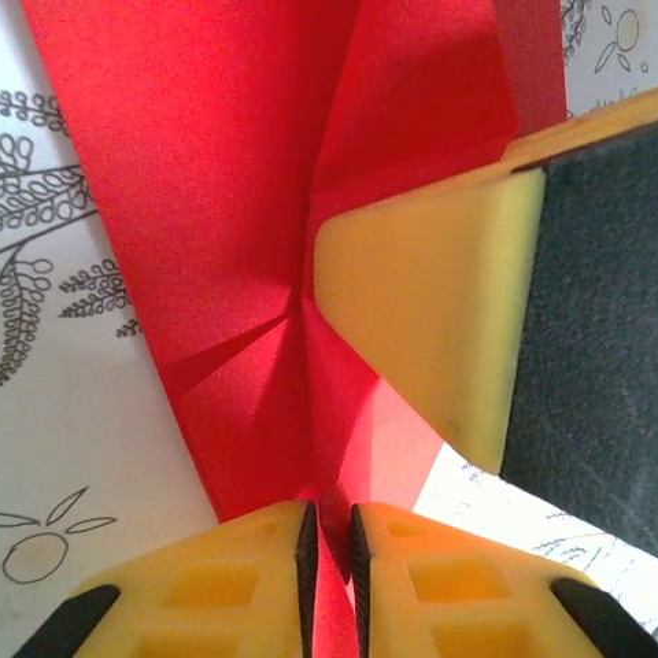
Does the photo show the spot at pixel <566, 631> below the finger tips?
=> Yes.
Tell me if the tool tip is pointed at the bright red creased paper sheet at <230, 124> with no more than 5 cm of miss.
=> No.
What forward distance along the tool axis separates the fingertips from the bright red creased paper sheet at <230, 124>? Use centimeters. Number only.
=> 1.4
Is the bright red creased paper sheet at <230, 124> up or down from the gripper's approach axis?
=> up
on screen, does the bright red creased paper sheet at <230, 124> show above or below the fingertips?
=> Above.
